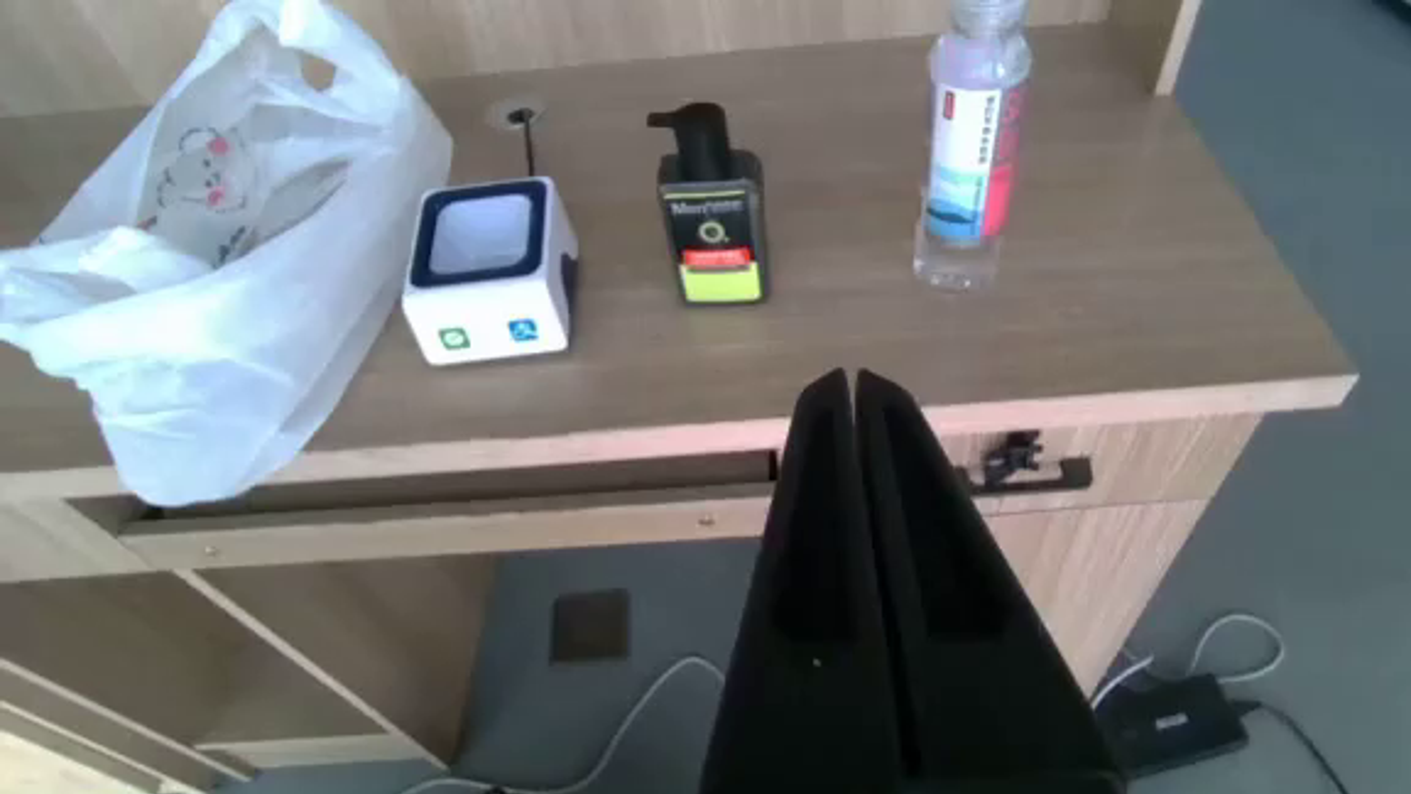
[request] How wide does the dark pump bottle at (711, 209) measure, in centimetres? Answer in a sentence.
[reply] The real-world width of the dark pump bottle at (711, 209) is close to 6.3 centimetres.
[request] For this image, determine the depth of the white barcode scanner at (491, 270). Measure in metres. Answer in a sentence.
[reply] Looking through the camera, the white barcode scanner at (491, 270) is about 0.509 metres away.
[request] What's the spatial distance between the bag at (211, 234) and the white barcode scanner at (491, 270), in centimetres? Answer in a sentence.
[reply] The bag at (211, 234) and the white barcode scanner at (491, 270) sit about 24.7 centimetres from each other.
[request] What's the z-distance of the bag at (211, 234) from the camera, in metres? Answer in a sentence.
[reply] The bag at (211, 234) has a depth from the camera of 0.580 metres.
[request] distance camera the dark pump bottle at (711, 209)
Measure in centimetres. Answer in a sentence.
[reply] From the viewpoint of this photo, the dark pump bottle at (711, 209) is 50.3 centimetres away.
